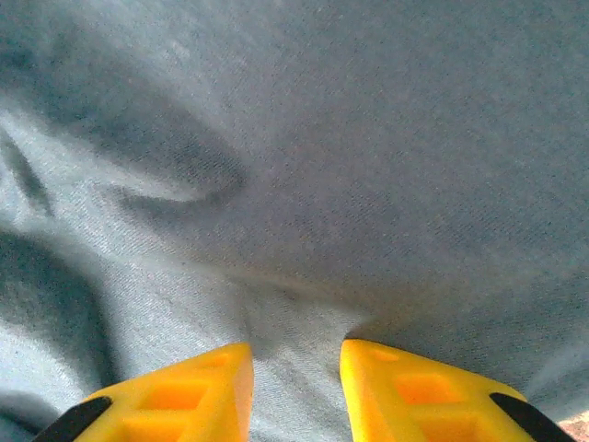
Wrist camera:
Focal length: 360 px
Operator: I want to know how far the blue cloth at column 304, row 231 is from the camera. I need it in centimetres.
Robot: 8.1
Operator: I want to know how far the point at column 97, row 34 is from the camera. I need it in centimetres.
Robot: 7.5
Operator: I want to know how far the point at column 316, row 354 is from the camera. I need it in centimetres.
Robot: 9.5
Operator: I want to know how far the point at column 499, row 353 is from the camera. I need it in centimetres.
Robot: 8.1
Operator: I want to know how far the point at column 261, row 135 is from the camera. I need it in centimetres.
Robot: 7.5
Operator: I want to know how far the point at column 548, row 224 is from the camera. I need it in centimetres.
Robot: 6.7
